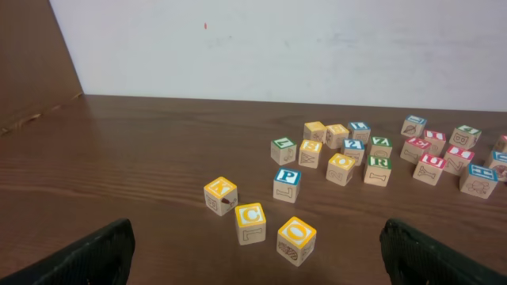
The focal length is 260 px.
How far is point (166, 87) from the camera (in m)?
0.638
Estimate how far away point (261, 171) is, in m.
0.390
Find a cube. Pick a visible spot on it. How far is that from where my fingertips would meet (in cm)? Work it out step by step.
Where the fingertips would meet: pixel (252, 233), depth ≈ 9.5 cm
Cube: pixel (296, 237), depth ≈ 25.2 cm
Ahead = object depth − fingertip depth = 25.2 − 9.5 = 15.7 cm
Right of the fingertips ≈ 4.2 cm
Down from the fingertips ≈ 6.0 cm
Distance = √(ahead² + right² + down²) = √(15.7² + 4.2² + 6.0²) = 17.3 cm
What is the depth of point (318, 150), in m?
0.385
